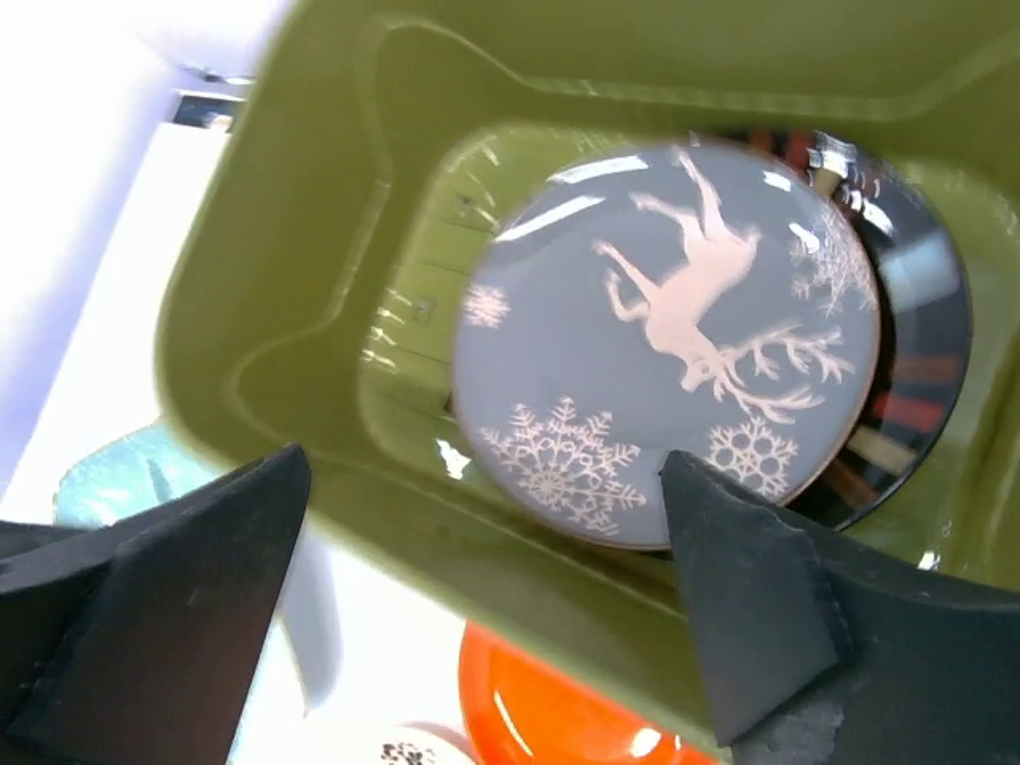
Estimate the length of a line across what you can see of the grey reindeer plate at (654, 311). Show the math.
Actual span ≈ 21.0 cm
Opposite edges: (460, 418), (867, 261)
Apparent span = √((867 − 460)² + (418 − 261)²) = 436 px
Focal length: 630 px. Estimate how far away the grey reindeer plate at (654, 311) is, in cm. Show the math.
Depth = focal length × actual span / apparent span = 630 × 21.0 / 436 = 30.3 cm
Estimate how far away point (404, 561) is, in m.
0.225
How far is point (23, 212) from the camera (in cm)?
60.7
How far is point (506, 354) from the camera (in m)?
0.340
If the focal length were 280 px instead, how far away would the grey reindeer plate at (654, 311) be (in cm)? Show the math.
Depth = focal length × actual span / apparent span = 280 × 21.0 / 436 = 13.5 cm
